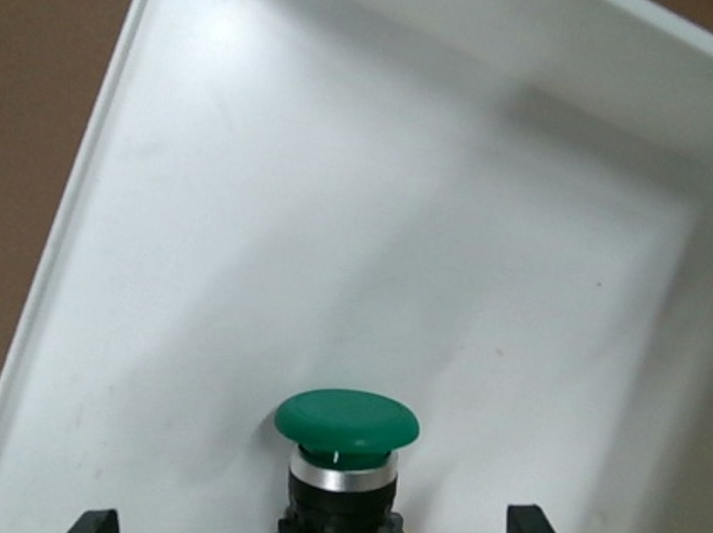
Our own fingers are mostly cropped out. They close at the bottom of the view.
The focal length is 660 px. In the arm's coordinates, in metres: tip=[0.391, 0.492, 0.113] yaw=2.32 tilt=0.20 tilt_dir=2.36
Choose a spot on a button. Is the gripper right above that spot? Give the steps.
Button: at (341, 523)
Spot straight below the gripper: (310, 509)
Error right in the picture ≈ 0.008 m
Error up in the picture ≈ -0.003 m
Picture right, in the arm's axes = (cos(yaw), sin(yaw)) = (cos(2.32), sin(2.32)) = (-0.681, 0.732)
Picture up, in the arm's axes = (-sin(yaw), cos(yaw)) = (-0.732, -0.681)
Move = error right × picture right + error up × picture up = 0.008 × (-0.681, 0.732) + (-0.003) × (-0.732, -0.681) = (-0.003, 0.008) m
New position = tip + move = (0.391, 0.492) + (-0.003, 0.008) = (0.388, 0.500) m
Distance to move = √((-0.003)² + 0.008²) = 0.009 m
Lined up (within 0.02 m)? 0.009 < 0.02, so yes
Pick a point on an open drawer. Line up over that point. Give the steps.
Open drawer: at (234, 208)
Spot straight below the gripper: (310, 509)
Error right in the picture ≈ -0.016 m
Error up in the picture ≈ 0.077 m
Picture right, in the arm's axes = (cos(yaw), sin(yaw)) = (cos(2.32), sin(2.32)) = (-0.681, 0.732)
Picture up, in the arm's axes = (-sin(yaw), cos(yaw)) = (-0.732, -0.681)
Move = error right × picture right + error up × picture up = -0.016 × (-0.681, 0.732) + 0.077 × (-0.732, -0.681) = (-0.045, -0.064) m
New position = tip + move = (0.391, 0.492) + (-0.045, -0.064) = (0.346, 0.428) m
Distance to move = √((-0.045)² + (-0.064)²) = 0.078 m
Already lined up (within 0.02 m)? 0.078 ≥ 0.02, so no
